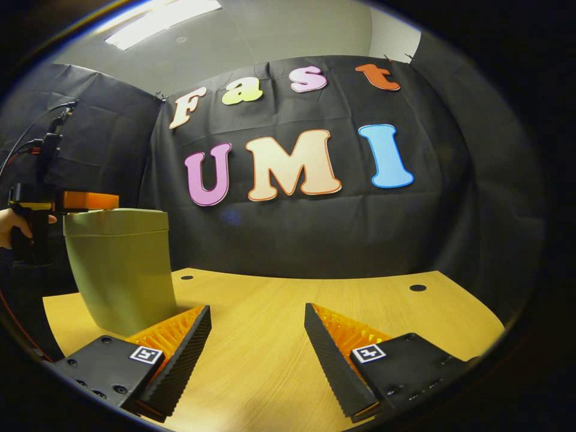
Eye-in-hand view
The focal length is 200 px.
<question>How far off is the spot at pixel [278, 240] from whoever took this picture? I need it in centimeters.</question>
<answer>77.6</answer>
<question>what is distance between the spot at pixel [199, 122] and the spot at pixel [243, 292]
I need it in centimeters.</question>
<answer>109.2</answer>
<question>What is the depth value of the spot at pixel [413, 159]? I need it in centimeters.</question>
<answer>61.7</answer>
<question>Could you estimate how far the spot at pixel [260, 225] is from the camera? I need it in centimeters.</question>
<answer>80.3</answer>
<question>Calculate the distance from the spot at pixel [278, 240] to the spot at pixel [366, 162]. I need it in centimeters.</question>
<answer>50.8</answer>
<question>Can you see whether the spot at pixel [243, 292] or the spot at pixel [238, 354] is farther from the camera?</question>
<answer>spot at pixel [243, 292]</answer>
<question>Tell me how far into the scene the spot at pixel [199, 122] sits, measured from the camera. I need it in centimeters.</question>
<answer>96.0</answer>
